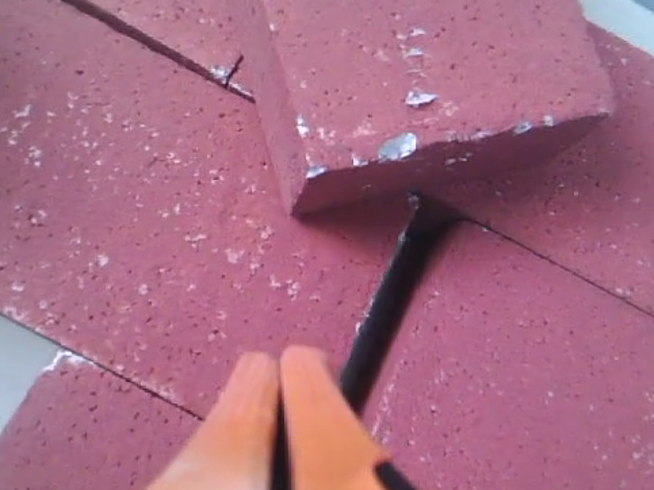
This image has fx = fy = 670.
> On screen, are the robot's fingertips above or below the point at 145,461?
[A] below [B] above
[B]
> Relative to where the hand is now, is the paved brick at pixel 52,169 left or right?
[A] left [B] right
[A]
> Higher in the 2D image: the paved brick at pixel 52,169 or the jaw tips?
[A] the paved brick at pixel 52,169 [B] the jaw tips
[A]
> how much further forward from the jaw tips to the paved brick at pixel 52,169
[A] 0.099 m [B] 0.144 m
[B]
